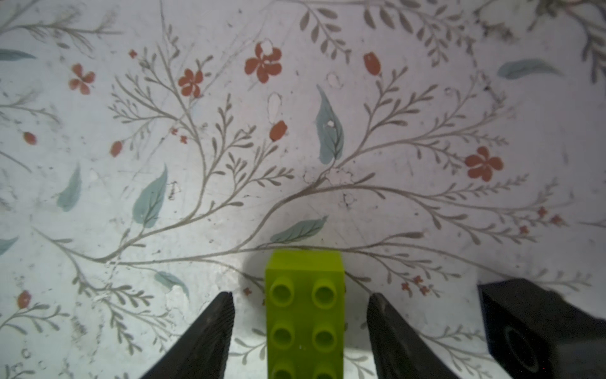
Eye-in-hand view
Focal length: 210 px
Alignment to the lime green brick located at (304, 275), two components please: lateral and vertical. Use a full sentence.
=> To line the gripper up with the lime green brick, it should move 0.1 cm to the right and 2.2 cm up.
